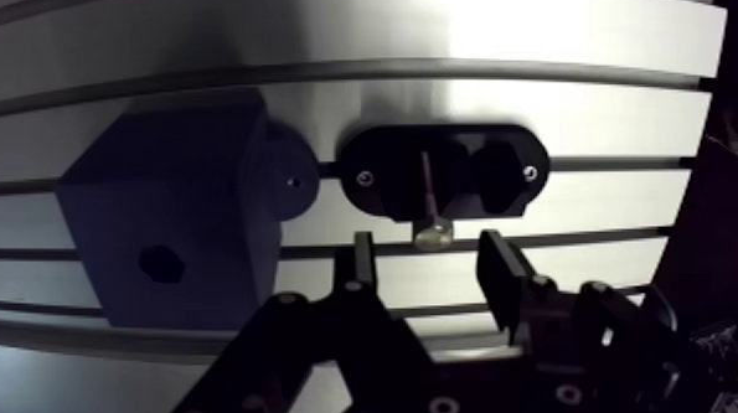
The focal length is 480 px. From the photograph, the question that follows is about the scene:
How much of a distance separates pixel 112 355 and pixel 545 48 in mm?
325

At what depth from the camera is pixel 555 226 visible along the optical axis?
0.849ft

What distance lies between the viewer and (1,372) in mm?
300

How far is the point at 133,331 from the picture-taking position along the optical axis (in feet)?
0.955

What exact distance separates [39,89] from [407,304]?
0.791 ft

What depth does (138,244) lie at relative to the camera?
0.164 meters

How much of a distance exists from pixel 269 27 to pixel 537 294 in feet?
0.495

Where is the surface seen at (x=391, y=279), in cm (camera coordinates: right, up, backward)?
(1.3, -4.2, -27.2)

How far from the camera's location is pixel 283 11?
0.189 m

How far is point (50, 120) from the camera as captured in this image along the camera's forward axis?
20.5 cm

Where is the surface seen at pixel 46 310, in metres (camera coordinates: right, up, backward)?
(-0.233, -0.077, -0.282)

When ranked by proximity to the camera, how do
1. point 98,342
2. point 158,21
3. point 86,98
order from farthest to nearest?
point 98,342, point 86,98, point 158,21

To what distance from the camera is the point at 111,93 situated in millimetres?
207

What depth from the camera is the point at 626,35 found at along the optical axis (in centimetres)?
20.0

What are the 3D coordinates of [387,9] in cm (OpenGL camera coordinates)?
(0.9, 8.4, -19.1)

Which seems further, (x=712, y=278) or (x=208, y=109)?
(x=712, y=278)

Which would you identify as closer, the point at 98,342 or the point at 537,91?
the point at 537,91

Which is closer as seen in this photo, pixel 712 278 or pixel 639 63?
pixel 639 63

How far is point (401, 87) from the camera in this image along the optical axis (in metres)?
0.212

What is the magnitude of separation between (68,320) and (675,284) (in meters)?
2.067

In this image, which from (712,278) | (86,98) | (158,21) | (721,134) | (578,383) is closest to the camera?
(578,383)

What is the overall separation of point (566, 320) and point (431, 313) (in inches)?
7.27
